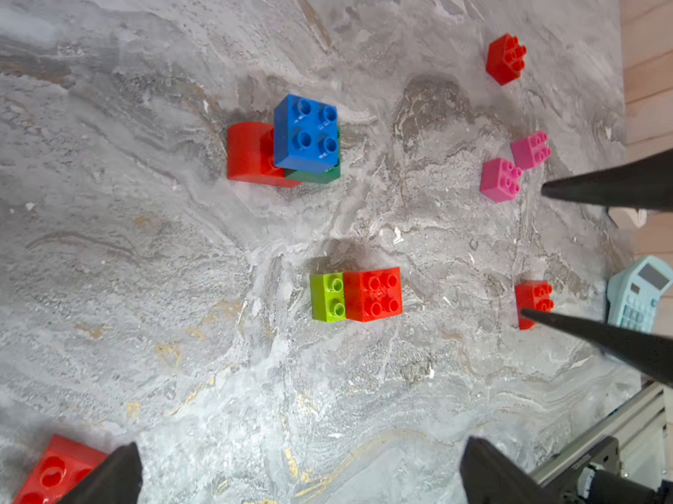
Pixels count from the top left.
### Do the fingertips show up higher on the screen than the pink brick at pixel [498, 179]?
No

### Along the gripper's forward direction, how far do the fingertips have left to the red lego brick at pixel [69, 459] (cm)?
4.1 centimetres

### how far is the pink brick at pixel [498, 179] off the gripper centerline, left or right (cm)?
Right by 19.2 centimetres

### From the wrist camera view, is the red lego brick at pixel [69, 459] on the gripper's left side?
Yes

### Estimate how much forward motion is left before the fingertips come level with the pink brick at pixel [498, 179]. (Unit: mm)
266 millimetres

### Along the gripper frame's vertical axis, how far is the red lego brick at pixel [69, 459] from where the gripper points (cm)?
Down by 6.1 centimetres

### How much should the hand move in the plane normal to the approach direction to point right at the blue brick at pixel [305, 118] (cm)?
Right by 0.2 centimetres and up by 7.2 centimetres

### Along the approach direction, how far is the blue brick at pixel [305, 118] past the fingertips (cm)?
13.1 centimetres

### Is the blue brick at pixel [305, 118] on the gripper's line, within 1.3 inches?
No

